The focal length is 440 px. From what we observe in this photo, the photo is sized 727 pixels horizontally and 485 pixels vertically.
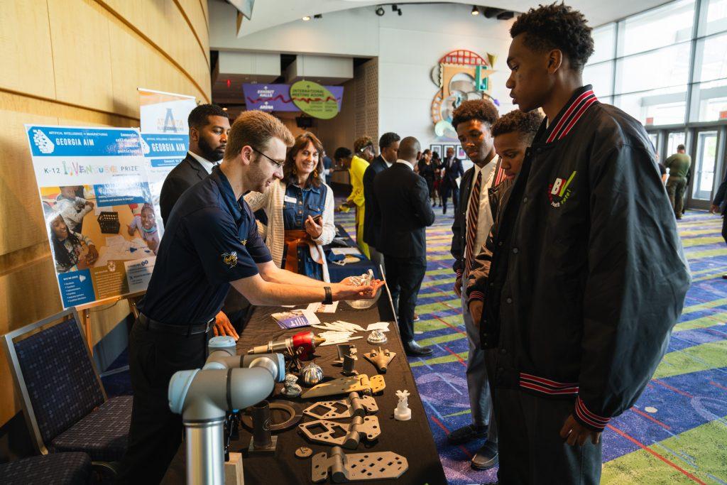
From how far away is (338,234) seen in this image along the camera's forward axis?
649 cm

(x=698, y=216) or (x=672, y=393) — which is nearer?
(x=672, y=393)

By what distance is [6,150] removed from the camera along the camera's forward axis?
6.25 ft

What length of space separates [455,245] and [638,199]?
1.97 meters

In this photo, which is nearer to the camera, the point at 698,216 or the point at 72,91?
the point at 72,91

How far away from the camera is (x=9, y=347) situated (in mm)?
1648

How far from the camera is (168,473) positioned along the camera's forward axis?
1.12m

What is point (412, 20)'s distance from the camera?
537 inches

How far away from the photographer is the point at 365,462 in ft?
3.72

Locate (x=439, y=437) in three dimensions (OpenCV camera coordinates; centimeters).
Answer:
(43, 111, 252)

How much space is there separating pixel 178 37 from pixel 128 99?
2167mm

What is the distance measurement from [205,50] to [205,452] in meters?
9.98

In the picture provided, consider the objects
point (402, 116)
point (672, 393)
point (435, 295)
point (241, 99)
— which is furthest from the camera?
point (241, 99)

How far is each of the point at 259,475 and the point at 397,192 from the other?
268cm

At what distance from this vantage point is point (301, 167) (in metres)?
3.04

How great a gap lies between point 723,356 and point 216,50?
12.9 metres

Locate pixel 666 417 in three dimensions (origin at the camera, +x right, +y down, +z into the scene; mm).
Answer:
(1861, 1073, 2713)

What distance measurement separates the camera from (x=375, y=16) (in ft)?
43.4

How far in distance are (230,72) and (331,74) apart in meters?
3.04

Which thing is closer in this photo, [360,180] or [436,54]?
[360,180]

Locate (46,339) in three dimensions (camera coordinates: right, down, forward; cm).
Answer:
(-132, 40, 184)

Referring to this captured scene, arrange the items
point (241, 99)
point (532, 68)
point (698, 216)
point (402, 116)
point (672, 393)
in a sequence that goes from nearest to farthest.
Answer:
point (532, 68) → point (672, 393) → point (698, 216) → point (402, 116) → point (241, 99)

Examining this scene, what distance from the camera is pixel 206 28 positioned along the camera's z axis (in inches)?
366
